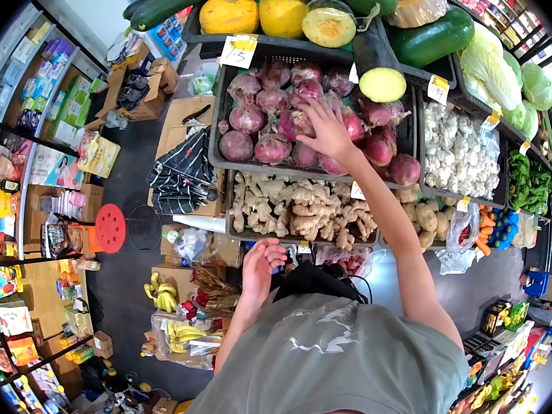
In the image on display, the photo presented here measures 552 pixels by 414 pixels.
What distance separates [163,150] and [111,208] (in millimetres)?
810

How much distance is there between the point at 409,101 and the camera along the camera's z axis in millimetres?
507

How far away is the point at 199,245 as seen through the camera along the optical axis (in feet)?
3.554

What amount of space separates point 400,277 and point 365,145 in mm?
358

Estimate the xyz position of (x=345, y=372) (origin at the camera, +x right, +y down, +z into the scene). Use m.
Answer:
(0.078, 0.183, 0.175)

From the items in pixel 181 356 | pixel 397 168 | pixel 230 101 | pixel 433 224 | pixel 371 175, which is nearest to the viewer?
pixel 371 175

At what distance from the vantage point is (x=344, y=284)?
1.787ft

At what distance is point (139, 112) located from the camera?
4.550 ft

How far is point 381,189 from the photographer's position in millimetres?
374

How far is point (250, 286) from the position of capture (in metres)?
0.386

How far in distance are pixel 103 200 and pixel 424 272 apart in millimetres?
2282

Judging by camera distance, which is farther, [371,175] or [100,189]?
[100,189]

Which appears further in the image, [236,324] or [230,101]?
[230,101]

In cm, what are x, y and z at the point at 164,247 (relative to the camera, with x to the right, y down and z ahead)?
(-69.2, 24.5, 117.6)

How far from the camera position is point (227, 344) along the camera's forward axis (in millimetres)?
375

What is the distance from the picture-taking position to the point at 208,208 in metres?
0.657

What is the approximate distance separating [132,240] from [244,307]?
1.670 m

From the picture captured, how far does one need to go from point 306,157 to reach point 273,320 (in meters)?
0.414

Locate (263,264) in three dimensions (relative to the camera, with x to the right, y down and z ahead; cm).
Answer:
(-2.6, 12.0, 43.9)

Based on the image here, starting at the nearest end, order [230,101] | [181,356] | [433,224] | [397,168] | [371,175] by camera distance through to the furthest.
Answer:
[371,175]
[397,168]
[230,101]
[433,224]
[181,356]

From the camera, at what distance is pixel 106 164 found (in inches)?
58.24

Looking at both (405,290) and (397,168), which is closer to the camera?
(405,290)

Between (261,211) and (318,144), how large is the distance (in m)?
0.412
